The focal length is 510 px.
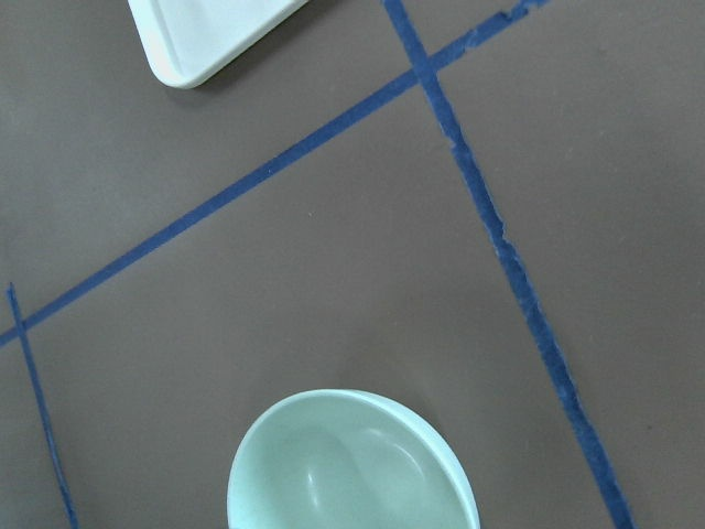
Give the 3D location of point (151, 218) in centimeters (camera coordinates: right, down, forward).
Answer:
(-14.9, -3.3, 37.6)

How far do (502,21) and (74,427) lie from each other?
1.403ft

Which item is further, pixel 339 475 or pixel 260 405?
pixel 260 405

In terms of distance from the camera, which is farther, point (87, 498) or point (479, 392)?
point (87, 498)

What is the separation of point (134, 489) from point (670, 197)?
1.314 ft

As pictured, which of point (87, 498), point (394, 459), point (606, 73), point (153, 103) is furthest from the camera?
point (87, 498)

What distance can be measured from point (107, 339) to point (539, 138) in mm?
341

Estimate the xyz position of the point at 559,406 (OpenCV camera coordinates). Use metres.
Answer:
(0.103, 0.072, 0.255)

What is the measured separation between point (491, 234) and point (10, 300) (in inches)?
16.60

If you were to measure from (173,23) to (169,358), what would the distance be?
0.24 meters

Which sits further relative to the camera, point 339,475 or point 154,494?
point 154,494

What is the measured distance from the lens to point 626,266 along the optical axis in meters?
0.24

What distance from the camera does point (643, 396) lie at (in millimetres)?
239

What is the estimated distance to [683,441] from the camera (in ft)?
0.76

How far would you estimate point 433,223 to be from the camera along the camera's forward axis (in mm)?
283

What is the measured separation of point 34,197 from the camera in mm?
435

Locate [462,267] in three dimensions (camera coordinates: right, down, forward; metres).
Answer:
(0.059, 0.002, 0.276)

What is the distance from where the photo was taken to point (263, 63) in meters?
0.33

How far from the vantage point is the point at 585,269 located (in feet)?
0.82

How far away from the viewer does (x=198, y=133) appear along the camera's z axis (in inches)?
14.02

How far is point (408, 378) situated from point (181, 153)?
22.3 centimetres

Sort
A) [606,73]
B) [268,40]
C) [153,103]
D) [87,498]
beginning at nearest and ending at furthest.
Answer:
[606,73], [268,40], [153,103], [87,498]

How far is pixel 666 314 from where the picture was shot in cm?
23.5
